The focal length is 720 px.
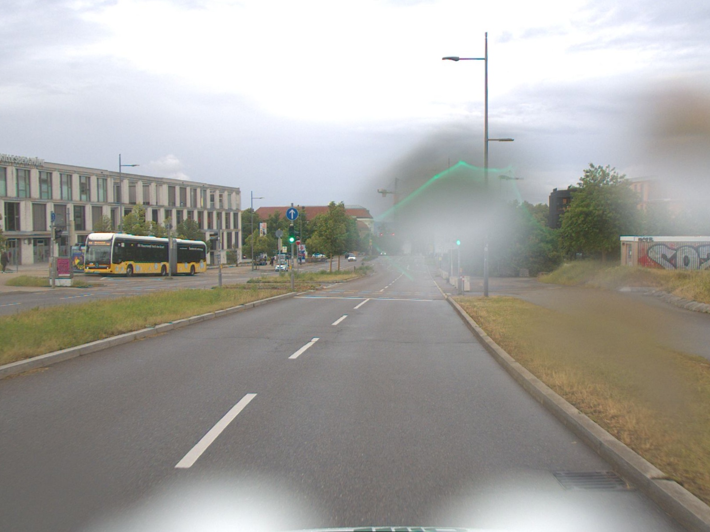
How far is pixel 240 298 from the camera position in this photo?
22.8 meters

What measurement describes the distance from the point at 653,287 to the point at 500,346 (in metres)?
20.1

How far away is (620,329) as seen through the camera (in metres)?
14.2

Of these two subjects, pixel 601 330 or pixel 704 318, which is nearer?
pixel 601 330

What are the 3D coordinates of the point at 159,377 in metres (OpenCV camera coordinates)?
(-2.49, 1.35, 9.19)

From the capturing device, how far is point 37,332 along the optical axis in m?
13.1

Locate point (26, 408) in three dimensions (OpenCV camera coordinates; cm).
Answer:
(-332, 137, 735)

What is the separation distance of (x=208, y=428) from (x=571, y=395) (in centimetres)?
384

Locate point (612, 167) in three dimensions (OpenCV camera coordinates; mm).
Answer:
(17239, -6300, 47495)

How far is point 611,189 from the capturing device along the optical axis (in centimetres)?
4597

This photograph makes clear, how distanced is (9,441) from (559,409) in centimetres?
509

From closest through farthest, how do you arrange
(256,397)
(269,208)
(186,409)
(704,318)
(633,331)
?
(186,409) → (256,397) → (633,331) → (704,318) → (269,208)

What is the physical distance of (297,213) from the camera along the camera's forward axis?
35.3 meters

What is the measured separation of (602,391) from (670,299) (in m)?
17.5

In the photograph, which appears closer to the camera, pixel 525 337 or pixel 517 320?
pixel 525 337

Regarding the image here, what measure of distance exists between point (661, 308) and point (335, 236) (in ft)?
159

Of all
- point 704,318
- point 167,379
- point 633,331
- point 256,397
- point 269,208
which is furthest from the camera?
point 269,208

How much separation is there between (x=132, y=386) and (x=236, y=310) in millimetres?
11982

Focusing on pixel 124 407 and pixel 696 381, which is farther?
pixel 696 381

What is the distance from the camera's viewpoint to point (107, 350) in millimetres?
11468

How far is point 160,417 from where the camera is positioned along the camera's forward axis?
6.89m

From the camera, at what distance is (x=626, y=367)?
9231mm

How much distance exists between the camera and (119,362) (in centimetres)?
1038
